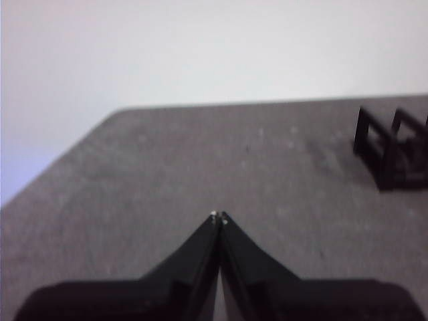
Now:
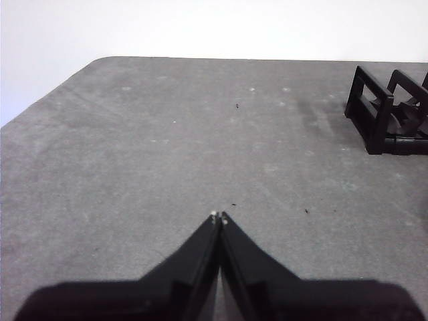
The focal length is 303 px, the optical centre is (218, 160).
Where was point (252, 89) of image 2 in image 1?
[261, 132]
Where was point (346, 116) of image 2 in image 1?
[355, 154]
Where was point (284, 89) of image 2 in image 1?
[292, 130]
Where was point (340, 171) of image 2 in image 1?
[352, 211]
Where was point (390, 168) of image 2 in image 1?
[403, 205]
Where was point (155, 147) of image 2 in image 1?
[171, 195]
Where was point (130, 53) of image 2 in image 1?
[145, 105]
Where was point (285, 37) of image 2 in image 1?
[290, 80]
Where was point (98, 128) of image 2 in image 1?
[117, 179]
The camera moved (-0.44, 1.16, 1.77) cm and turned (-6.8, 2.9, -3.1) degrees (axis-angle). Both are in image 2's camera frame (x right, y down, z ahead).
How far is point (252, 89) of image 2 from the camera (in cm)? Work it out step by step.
In image 1: (261, 132)
Lens distortion: small
Corrected for the turn = (261, 132) rotated by (6.8, -2.9, 3.1) degrees = (249, 97)
Parallax in y = 97 − 89 = 8 px, too small to triangulate
Depth ≈ 58.0 cm
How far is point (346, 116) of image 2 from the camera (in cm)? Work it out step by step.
In image 1: (355, 154)
Lens distortion: small
Corrected for the turn = (355, 154) rotated by (6.8, -2.9, 3.1) degrees = (339, 125)
Parallax in y = 125 − 116 = 9 px, too small to triangulate
Depth ≈ 48.3 cm
